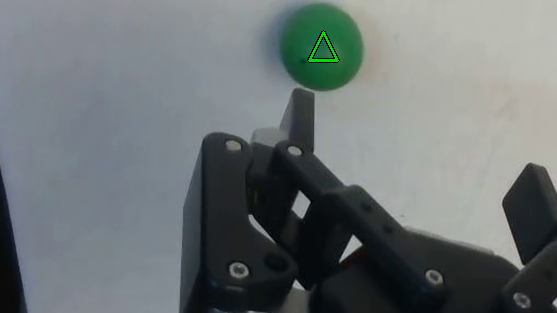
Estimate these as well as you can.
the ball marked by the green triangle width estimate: 4 cm
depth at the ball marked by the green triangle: 33 cm
